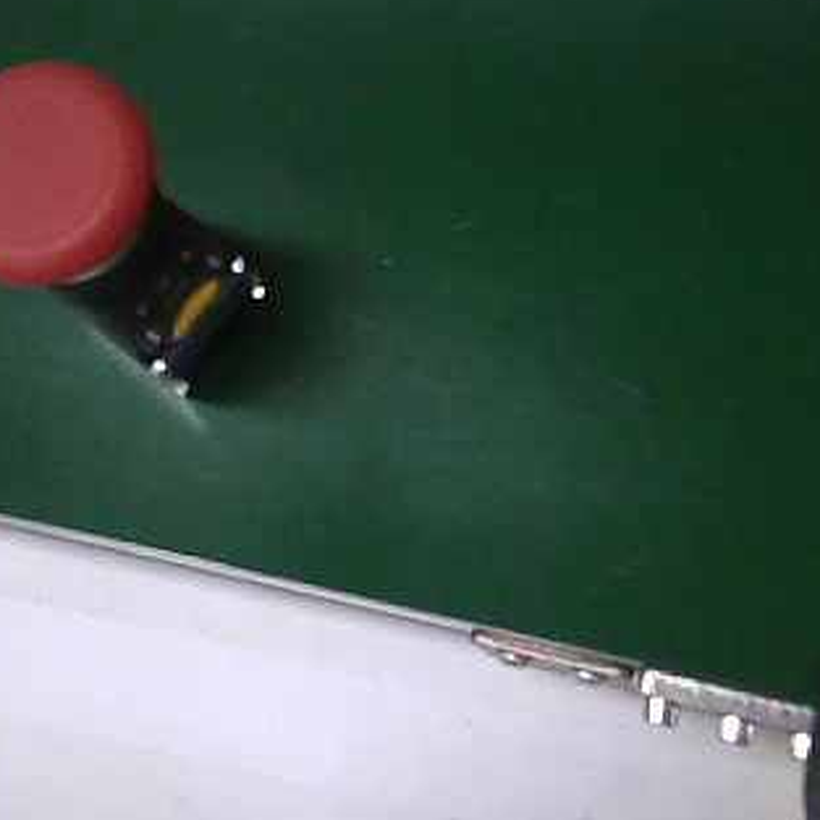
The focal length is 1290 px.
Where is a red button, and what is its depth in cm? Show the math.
Location: (40, 161)
Edges: (40, 64), (40, 284)
Apparent size = 284 - 64 = 220 px
True size ≈ 3.8 cm
Depth = focal length · true size / apparent size = 1290 · 3.8 / 220 = 22.3 cm
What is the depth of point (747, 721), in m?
0.253
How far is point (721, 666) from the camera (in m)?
0.251
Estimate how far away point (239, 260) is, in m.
0.263
